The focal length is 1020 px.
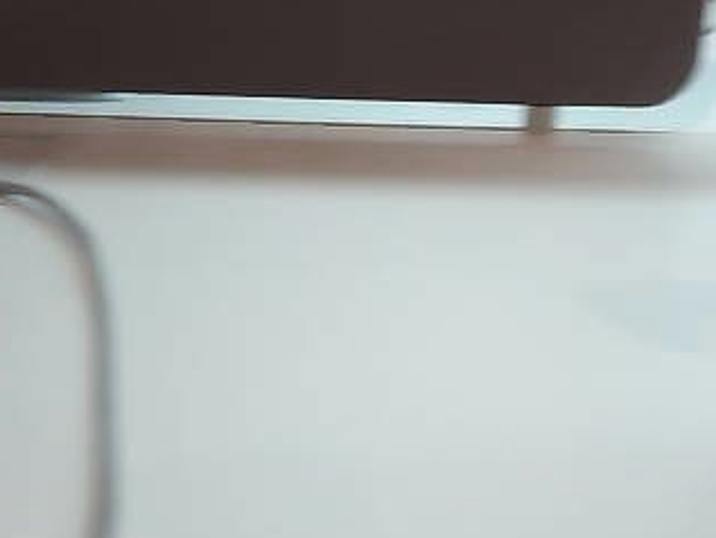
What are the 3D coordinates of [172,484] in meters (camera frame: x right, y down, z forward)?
(-0.066, 0.078, 0.377)

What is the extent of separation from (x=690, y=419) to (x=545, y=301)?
0.109 m

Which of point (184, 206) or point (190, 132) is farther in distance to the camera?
point (190, 132)

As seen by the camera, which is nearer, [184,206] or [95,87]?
[184,206]

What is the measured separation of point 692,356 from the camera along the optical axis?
431 millimetres

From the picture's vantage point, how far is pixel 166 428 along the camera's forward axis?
410 millimetres

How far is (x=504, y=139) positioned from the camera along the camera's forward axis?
26.98 inches

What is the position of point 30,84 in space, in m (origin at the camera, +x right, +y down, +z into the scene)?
(-0.217, -0.123, 0.718)

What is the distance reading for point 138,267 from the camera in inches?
21.30

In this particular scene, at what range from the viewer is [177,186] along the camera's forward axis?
640mm

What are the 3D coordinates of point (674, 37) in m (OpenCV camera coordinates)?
(0.194, -0.142, 0.619)

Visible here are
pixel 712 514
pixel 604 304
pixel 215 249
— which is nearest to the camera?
pixel 712 514

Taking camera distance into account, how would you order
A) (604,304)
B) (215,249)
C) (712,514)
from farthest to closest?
(215,249), (604,304), (712,514)

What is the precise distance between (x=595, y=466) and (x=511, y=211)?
9.30 inches

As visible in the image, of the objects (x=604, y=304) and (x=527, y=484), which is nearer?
(x=527, y=484)

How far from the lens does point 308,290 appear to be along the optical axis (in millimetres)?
506

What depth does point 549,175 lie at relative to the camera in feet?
2.046

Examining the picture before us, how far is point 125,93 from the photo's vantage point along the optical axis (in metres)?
0.712

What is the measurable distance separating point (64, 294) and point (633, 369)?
0.910ft

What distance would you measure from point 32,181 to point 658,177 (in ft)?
1.261

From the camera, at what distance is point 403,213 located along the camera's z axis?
58.5cm

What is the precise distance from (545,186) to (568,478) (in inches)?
10.90

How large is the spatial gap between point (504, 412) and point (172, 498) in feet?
0.427
